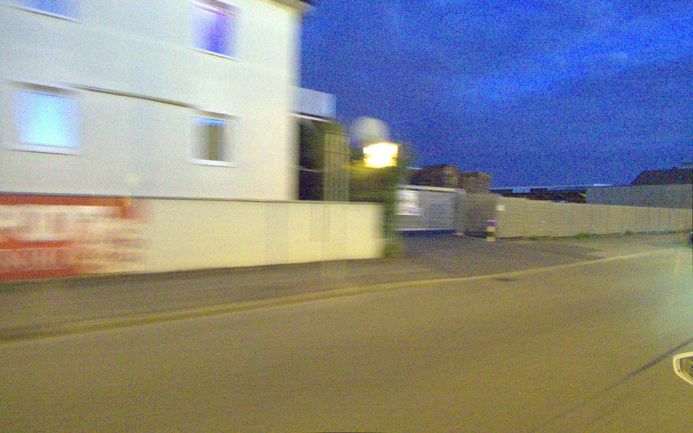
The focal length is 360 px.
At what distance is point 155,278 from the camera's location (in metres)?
7.13

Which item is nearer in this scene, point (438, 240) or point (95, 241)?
point (95, 241)

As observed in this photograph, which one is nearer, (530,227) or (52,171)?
(52,171)

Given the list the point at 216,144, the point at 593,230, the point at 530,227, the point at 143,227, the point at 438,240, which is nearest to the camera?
the point at 143,227

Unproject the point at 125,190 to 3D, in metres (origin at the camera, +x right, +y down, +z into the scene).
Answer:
(-5.57, -0.69, 8.85)

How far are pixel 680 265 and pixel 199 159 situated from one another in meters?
15.4

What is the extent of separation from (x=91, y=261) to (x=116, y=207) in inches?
41.1

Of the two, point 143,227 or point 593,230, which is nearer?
point 143,227

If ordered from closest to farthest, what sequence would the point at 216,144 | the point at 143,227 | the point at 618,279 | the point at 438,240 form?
the point at 143,227
the point at 618,279
the point at 216,144
the point at 438,240

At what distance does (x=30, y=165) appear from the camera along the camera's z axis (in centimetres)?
788

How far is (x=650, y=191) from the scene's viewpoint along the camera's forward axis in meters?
54.1

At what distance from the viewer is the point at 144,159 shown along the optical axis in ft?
29.7

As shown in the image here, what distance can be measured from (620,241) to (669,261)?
702 cm

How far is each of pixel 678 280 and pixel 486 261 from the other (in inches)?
182

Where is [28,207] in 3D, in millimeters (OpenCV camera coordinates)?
(-5488, -187, 6087)

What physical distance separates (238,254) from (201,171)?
3078 mm

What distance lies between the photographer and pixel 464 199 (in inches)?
726

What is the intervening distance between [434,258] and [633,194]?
61238 mm

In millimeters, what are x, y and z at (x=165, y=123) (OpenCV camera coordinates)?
(-4781, -2387, 9277)

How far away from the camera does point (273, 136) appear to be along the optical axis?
35.8 ft

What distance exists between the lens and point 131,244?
6967 millimetres

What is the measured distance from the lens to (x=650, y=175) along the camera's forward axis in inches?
3076

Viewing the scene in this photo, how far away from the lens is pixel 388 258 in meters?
10.6
